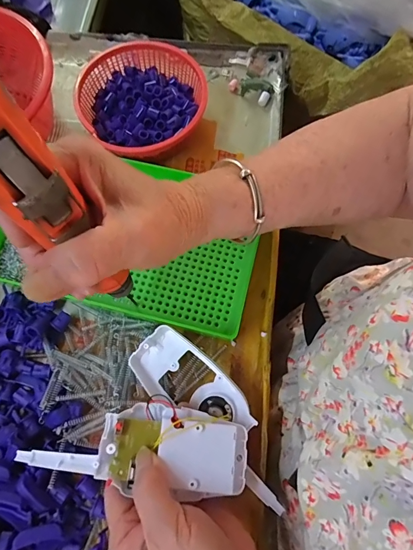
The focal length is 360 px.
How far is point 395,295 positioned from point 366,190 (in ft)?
0.317

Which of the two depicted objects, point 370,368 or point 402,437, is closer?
point 402,437

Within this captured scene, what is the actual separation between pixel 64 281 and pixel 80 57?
393 millimetres

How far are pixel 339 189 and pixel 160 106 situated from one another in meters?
0.214

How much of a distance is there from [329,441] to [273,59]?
0.419 m

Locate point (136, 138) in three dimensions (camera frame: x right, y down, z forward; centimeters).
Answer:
(-7.2, -14.0, 36.5)

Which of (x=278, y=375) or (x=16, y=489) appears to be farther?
(x=278, y=375)

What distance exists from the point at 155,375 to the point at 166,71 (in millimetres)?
332

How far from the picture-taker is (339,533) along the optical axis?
0.223 meters

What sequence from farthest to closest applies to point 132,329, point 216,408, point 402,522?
point 132,329
point 216,408
point 402,522

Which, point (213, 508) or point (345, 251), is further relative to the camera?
point (345, 251)

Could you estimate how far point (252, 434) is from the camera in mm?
293

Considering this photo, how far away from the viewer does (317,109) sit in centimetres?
47.5

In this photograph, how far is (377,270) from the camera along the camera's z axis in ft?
1.366

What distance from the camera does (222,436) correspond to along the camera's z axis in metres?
0.268

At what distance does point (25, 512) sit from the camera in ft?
0.857

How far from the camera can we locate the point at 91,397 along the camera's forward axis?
1.006ft

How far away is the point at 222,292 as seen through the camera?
336mm

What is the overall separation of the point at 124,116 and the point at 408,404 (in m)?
0.361

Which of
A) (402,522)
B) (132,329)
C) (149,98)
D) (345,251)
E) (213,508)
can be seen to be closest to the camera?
(402,522)

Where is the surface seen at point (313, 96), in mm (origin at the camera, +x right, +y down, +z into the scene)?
(140, -234, 464)

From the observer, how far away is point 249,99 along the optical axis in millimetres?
421

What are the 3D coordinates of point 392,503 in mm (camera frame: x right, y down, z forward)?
(98, 121, 188)
